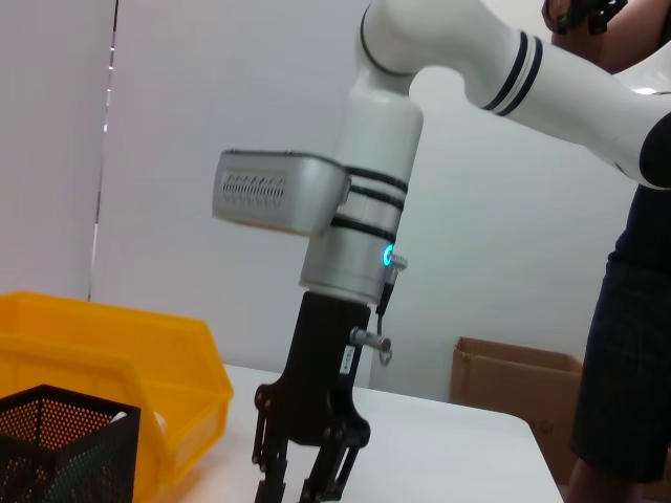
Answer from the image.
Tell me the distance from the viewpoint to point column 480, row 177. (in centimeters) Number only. 262.2
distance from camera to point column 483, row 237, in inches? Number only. 103.9
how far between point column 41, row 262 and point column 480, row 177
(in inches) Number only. 83.3
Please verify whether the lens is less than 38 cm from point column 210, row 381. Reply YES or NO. NO
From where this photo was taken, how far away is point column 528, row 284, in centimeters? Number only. 264.1
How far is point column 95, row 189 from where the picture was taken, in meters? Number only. 0.873
